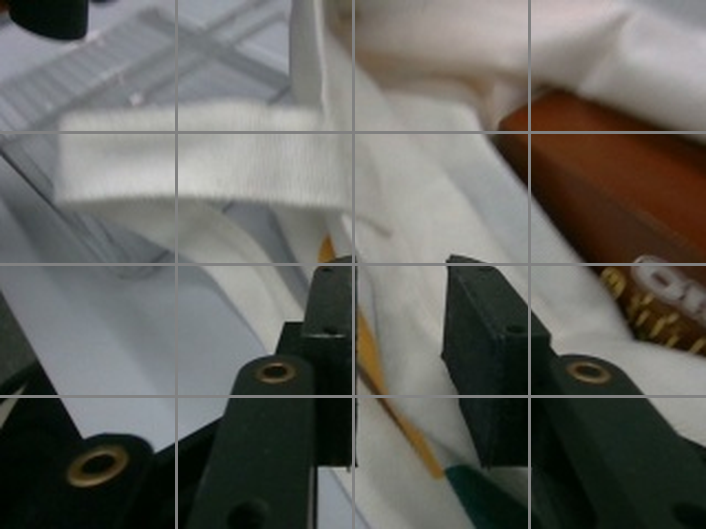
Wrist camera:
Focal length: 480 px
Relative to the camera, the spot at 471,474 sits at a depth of 10.1 cm.
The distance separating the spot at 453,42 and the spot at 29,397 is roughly 29.3 cm.
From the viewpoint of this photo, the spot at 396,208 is 16.5 cm away.
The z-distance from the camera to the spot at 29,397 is 27.9 cm.
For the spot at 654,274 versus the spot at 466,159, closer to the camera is the spot at 654,274.
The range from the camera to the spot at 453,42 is 17.1 cm.
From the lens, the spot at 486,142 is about 16.5 cm away.
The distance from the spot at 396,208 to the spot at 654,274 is 8.0 cm.
